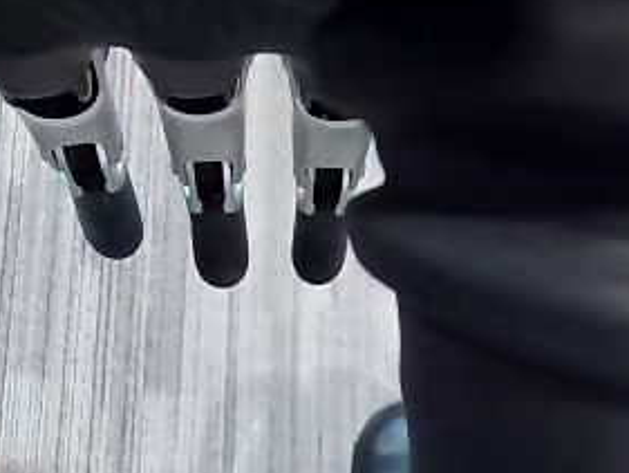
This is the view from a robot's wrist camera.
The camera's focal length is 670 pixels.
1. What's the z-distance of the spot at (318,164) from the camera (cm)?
approximately 14.5 cm
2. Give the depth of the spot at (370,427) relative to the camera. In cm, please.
approximately 60.6 cm
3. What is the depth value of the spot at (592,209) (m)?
approximately 0.053 m
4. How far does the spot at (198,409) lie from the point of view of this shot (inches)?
approximately 21.4 in
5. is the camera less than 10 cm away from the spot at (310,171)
no
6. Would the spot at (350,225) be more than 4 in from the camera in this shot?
no
